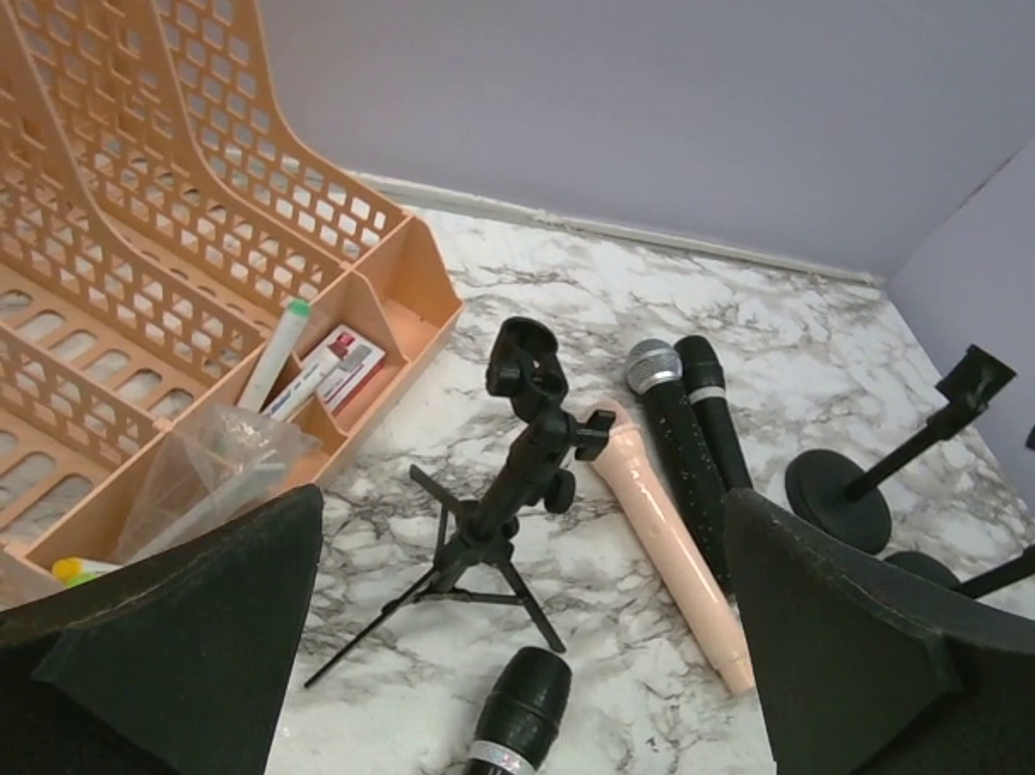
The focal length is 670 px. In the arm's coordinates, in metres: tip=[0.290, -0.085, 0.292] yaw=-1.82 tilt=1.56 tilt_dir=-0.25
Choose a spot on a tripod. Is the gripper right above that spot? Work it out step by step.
Tripod: pixel (522, 372)
Where the gripper would land: (327, 768)
Error right in the picture ≈ 0.029 m
Error up in the picture ≈ 0.123 m
Picture right, in the arm's axes = (cos(yaw), sin(yaw)) = (cos(-1.82), sin(-1.82)) = (-0.247, -0.969)
Picture up, in the arm's axes = (-sin(yaw), cos(yaw)) = (0.969, -0.247)
Move = error right × picture right + error up × picture up = 0.029 × (-0.247, -0.969) + 0.123 × (0.969, -0.247) = (0.112, -0.058) m
Target = tip + move = (0.290, -0.085) + (0.112, -0.058) = (0.402, -0.143) m
Distance to move = √(0.112² + (-0.058)²) = 0.126 m
Lined up (within 0.02 m)? 0.126 ≥ 0.02, so no
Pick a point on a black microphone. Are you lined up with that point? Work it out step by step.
Black microphone: pixel (526, 702)
Where the gripper would land: (327, 768)
Error right in the picture ≈ 0.094 m
Error up in the picture ≈ 0.033 m
Picture right, in the arm's axes = (cos(yaw), sin(yaw)) = (cos(-1.82), sin(-1.82)) = (-0.247, -0.969)
Picture up, in the arm's axes = (-sin(yaw), cos(yaw)) = (0.969, -0.247)
Move = error right × picture right + error up × picture up = 0.094 × (-0.247, -0.969) + 0.033 × (0.969, -0.247) = (0.009, -0.099) m
Target = tip + move = (0.290, -0.085) + (0.009, -0.099) = (0.299, -0.184) m
Distance to move = √(0.009² + (-0.099)²) = 0.099 m
Lined up (within 0.02 m)? 0.099 ≥ 0.02, so no
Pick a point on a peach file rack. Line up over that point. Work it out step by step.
Peach file rack: pixel (168, 212)
Where the gripper would land: (327, 768)
Error right in the picture ≈ -0.185 m
Error up in the picture ≈ 0.324 m
Picture right, in the arm's axes = (cos(yaw), sin(yaw)) = (cos(-1.82), sin(-1.82)) = (-0.247, -0.969)
Picture up, in the arm's axes = (-sin(yaw), cos(yaw)) = (0.969, -0.247)
Move = error right × picture right + error up × picture up = -0.185 × (-0.247, -0.969) + 0.324 × (0.969, -0.247) = (0.360, 0.099) m
Target = tip + move = (0.290, -0.085) + (0.360, 0.099) = (0.650, 0.014) m
Distance to move = √(0.360² + 0.099²) = 0.373 m
Lined up already (within 0.02 m)? 0.373 ≥ 0.02, so no
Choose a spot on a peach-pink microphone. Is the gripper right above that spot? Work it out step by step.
Peach-pink microphone: pixel (621, 462)
Where the gripper would land: (327, 768)
Error right in the picture ≈ 0.168 m
Error up in the picture ≈ 0.217 m
Picture right, in the arm's axes = (cos(yaw), sin(yaw)) = (cos(-1.82), sin(-1.82)) = (-0.247, -0.969)
Picture up, in the arm's axes = (-sin(yaw), cos(yaw)) = (0.969, -0.247)
Move = error right × picture right + error up × picture up = 0.168 × (-0.247, -0.969) + 0.217 × (0.969, -0.247) = (0.169, -0.216) m
Target = tip + move = (0.290, -0.085) + (0.169, -0.216) = (0.459, -0.301) m
Distance to move = √(0.169² + (-0.216)²) = 0.274 m
Lined up (within 0.02 m)? 0.274 ≥ 0.02, so no
